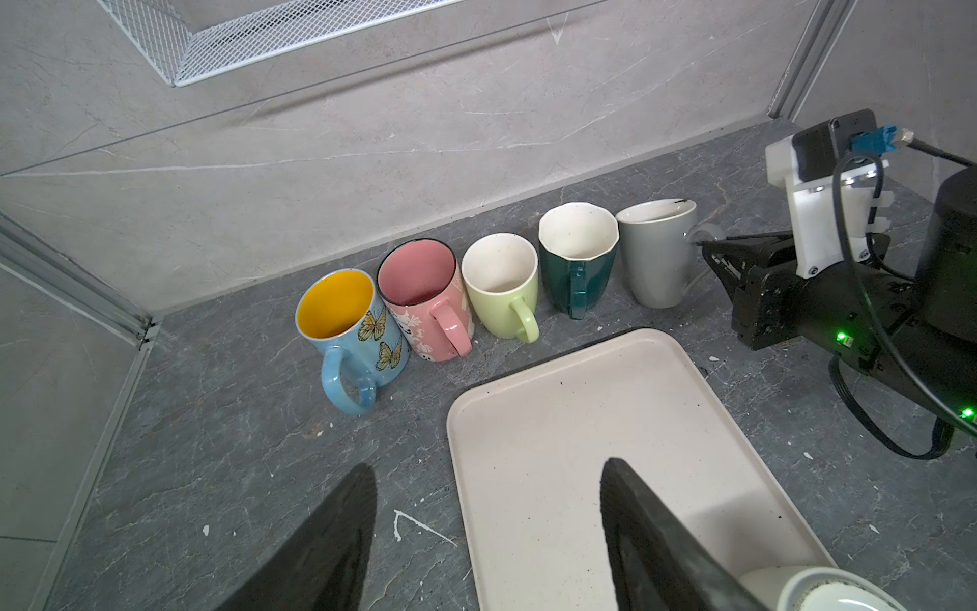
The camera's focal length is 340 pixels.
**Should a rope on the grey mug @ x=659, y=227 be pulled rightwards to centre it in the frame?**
no

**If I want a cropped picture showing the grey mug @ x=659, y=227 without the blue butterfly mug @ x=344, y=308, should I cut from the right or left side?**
left

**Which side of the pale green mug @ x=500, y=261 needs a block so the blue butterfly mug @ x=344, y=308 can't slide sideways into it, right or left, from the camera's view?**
left

